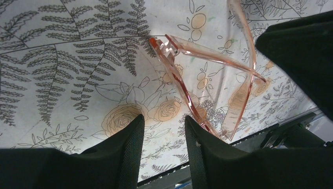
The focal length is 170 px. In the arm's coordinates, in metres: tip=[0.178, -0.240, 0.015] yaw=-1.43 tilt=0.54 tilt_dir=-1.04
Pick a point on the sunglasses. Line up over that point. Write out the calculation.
Sunglasses: at (184, 84)
Where the gripper would land: (159, 110)
Offset right in the image ~ 0.024 m
Offset up in the image ~ 0.022 m
Image right, in the arm's axes = (cos(yaw), sin(yaw)) = (cos(-1.43), sin(-1.43)) = (0.140, -0.990)
Image up, in the arm's axes = (-sin(yaw), cos(yaw)) = (0.990, 0.140)
Move = offset right * image right + offset up * image up = 0.024 * (0.140, -0.990) + 0.022 * (0.990, 0.140) = (0.025, -0.021) m
Goal = tip + move = (0.178, -0.240) + (0.025, -0.021) = (0.203, -0.261) m
Distance to move = sqrt(0.025**2 + (-0.021)**2) = 0.033 m
Lined up before the move (within 0.02 m)? 0.033 >= 0.02, so no
